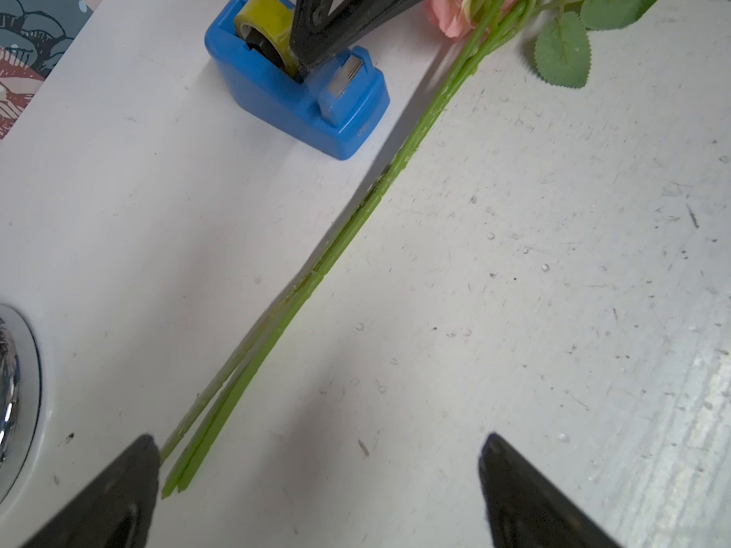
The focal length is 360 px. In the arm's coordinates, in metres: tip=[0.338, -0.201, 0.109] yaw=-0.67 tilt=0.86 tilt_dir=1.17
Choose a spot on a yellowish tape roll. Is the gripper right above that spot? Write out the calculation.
Yellowish tape roll: at (266, 15)
Spot straight below the gripper: (370, 419)
Gap right in the image: about -0.038 m
Gap up in the image: about 0.199 m
Image right, in the arm's axes = (cos(yaw), sin(yaw)) = (cos(-0.67), sin(-0.67)) = (0.784, -0.621)
Image up, in the arm's axes = (-sin(yaw), cos(yaw)) = (0.621, 0.784)
Move = gap right * image right + gap up * image up = -0.038 * (0.784, -0.621) + 0.199 * (0.621, 0.784) = (0.094, 0.180) m
Target = tip + move = (0.338, -0.201) + (0.094, 0.180) = (0.432, -0.021) m
Distance to move = sqrt(0.094^2 + 0.180^2) = 0.203 m
Lined up (within 0.02 m)? 0.203 >= 0.02, so no
